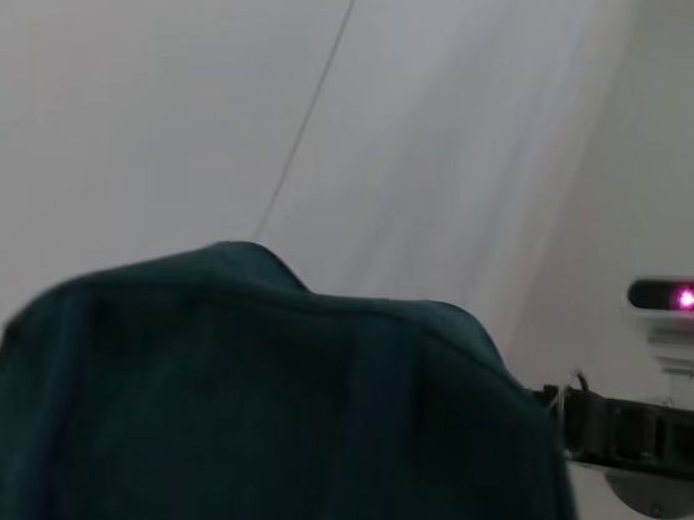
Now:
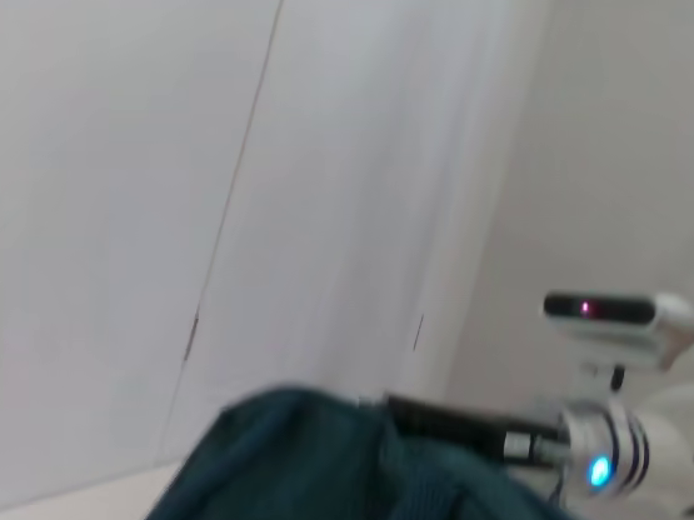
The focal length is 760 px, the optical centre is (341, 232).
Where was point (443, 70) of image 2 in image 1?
[508, 96]
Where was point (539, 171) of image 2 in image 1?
[596, 219]
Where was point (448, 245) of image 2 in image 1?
[495, 281]
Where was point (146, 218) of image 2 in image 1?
[194, 191]
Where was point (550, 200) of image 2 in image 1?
[606, 249]
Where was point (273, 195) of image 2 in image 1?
[324, 192]
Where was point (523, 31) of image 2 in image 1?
[593, 73]
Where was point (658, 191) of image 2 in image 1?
out of view
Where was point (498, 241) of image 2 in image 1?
[547, 286]
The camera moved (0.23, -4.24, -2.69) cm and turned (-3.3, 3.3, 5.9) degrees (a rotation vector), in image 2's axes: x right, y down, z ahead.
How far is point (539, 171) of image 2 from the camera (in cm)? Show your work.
Match in image 1: (596, 219)
Lens distortion: small
With the camera's turn undone = (596, 219) rotated by (3.3, -3.3, -5.9) degrees = (544, 152)
Disparity in y = 152 - 171 = -19 px
Pixels from centre = 152 - 232 = -80 px
Depth = (focal length × move down - pixels from centre × move ahead) / disparity = (760 × (-4.24) - (-80) × (-2.69)) / (-19) = (-3222.4 - 215.2) / (-19) = -3437.6 / (-19) = 180.9 cm
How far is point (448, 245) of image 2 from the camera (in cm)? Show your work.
Match in image 1: (495, 281)
Lens distortion: small
With the camera's turn undone = (495, 281) rotated by (3.3, -3.3, -5.9) degrees = (452, 223)
Disparity in y = 223 - 245 = -22 px
Pixels from centre = 223 - 232 = -9 px
Depth = (focal length × move down - pixels from centre × move ahead) / disparity = (760 × (-4.24) - (-9) × (-2.69)) / (-22) = (-3222.4 - 24.21) / (-22) = -3246.61 / (-22) = 147.6 cm
